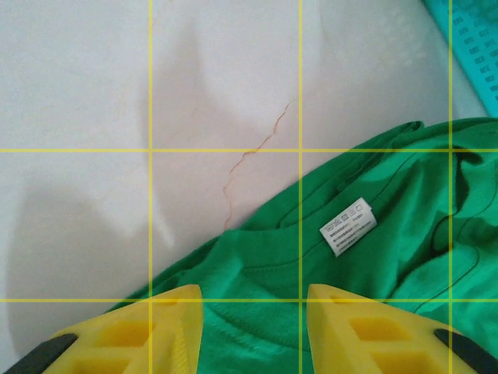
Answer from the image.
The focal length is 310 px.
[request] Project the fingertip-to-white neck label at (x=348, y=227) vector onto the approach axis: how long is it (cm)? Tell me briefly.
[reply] Around 7.8 cm to go.
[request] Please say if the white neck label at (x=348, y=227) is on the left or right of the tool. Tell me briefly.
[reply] Right, as far as I can tell.
